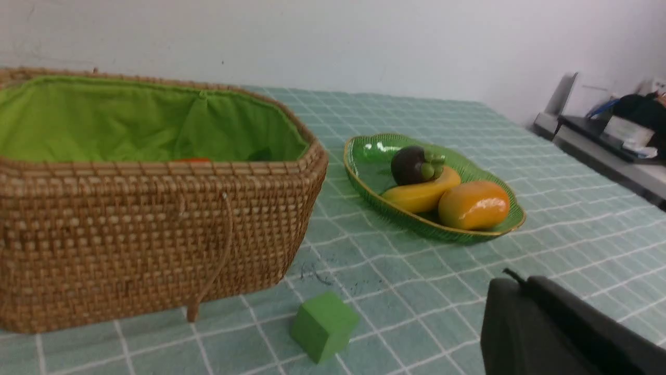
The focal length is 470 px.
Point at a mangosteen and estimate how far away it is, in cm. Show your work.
Position in the image: (417, 163)
Endpoints: (390, 167), (442, 160)
Span in the image = √((442 - 390)² + (167 - 160)²) = 52 px
Physical span ≈ 7.0 cm
Depth = focal length × physical span / span in the image = 470 × 7.0 / 52 = 63.3 cm
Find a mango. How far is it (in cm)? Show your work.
Position in the image: (472, 210)
Endpoints: (438, 205), (509, 205)
Span in the image = 509 - 438 = 71 px
Physical span ≈ 9.2 cm
Depth = focal length × physical span / span in the image = 470 × 9.2 / 71 = 60.9 cm
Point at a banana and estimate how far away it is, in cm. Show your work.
Position in the image: (414, 197)
Endpoints: (419, 183), (430, 210)
Span in the image = √((430 - 419)² + (210 - 183)²) = 29 px
Physical span ≈ 3.6 cm
Depth = focal length × physical span / span in the image = 470 × 3.6 / 29 = 58.3 cm
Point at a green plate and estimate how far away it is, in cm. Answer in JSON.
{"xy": [371, 150], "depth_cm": 68.8}
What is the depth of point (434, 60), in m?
1.043
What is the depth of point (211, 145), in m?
0.470
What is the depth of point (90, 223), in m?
0.289
